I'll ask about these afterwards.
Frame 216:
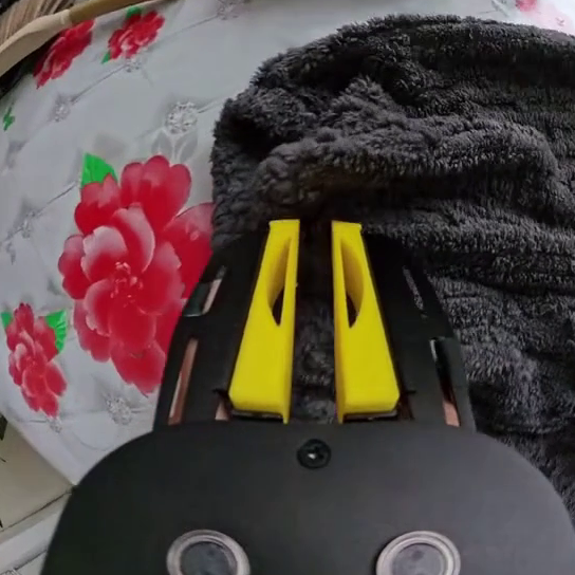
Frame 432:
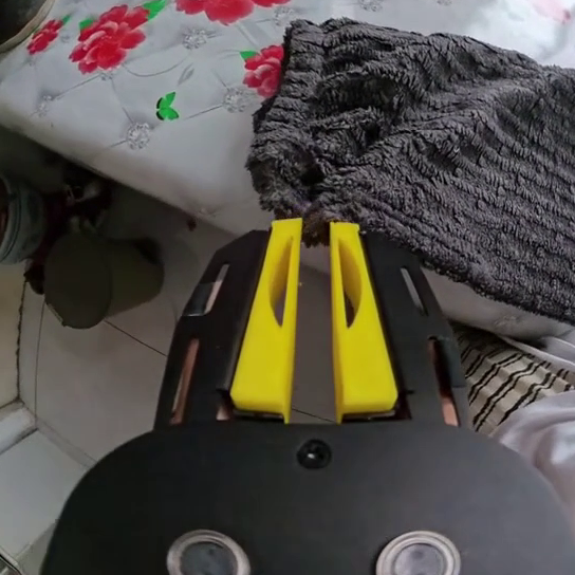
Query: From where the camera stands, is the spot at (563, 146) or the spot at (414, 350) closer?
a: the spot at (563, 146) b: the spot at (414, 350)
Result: b
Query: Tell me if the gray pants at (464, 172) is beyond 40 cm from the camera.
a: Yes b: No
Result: b
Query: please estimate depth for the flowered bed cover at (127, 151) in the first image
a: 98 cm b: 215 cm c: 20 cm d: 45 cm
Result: c
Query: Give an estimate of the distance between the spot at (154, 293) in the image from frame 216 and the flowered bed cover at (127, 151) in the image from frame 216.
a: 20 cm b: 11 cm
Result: b
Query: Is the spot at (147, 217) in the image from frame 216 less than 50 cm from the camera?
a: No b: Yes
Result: b
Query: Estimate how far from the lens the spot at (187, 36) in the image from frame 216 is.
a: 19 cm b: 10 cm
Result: a
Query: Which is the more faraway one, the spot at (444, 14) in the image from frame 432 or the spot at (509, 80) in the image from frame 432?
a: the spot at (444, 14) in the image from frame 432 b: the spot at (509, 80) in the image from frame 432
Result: a
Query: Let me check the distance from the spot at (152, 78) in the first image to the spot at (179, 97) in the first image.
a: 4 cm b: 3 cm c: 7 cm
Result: a
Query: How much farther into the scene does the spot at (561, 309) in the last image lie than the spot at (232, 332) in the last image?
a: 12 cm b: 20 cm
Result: a
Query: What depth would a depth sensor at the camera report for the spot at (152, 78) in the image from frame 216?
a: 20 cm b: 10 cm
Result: a
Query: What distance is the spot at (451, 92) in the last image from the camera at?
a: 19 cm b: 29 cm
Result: a
